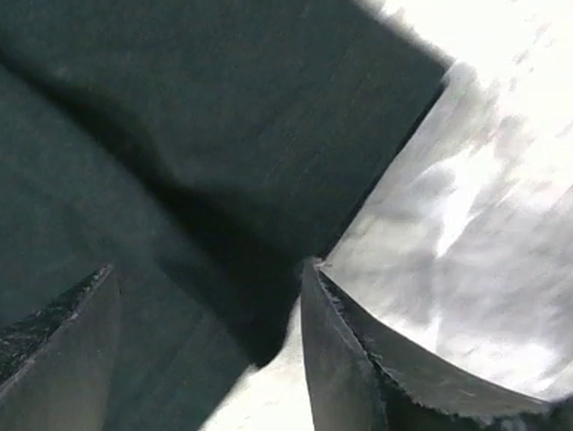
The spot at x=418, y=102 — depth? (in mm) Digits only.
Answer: 149
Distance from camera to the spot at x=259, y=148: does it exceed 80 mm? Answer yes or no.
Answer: Yes
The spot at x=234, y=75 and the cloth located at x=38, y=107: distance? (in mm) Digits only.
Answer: 54
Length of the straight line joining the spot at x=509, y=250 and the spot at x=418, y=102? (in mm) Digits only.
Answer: 51
